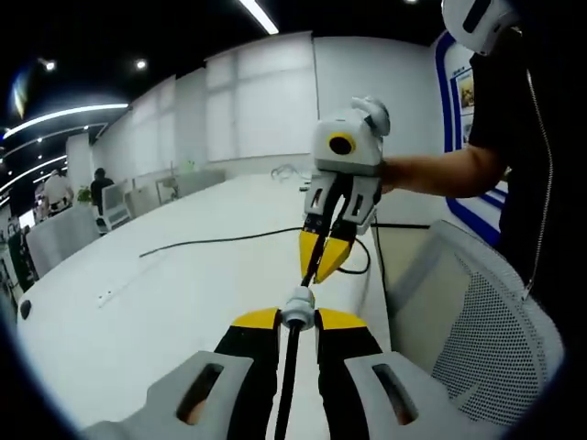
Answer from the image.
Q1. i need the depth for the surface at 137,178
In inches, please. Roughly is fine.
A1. 117 inches.

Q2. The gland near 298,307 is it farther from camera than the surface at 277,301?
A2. No.

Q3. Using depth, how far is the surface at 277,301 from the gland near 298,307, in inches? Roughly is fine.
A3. 9 inches.

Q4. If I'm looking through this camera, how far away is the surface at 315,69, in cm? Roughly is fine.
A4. 195 centimetres.

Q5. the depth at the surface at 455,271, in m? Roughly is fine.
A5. 0.19 metres.

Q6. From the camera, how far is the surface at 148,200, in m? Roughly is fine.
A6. 2.77 metres.

